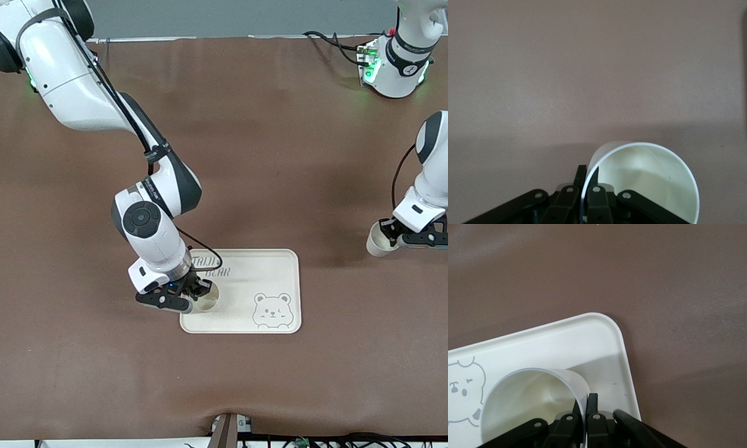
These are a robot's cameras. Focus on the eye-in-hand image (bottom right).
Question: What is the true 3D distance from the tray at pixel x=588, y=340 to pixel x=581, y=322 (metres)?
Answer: 0.022 metres.

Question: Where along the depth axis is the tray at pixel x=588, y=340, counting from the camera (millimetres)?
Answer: 202 millimetres.

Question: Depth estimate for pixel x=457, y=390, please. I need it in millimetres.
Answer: 243 millimetres.

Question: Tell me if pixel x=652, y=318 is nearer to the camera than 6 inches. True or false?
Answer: False.

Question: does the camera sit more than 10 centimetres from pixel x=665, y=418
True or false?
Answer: True.

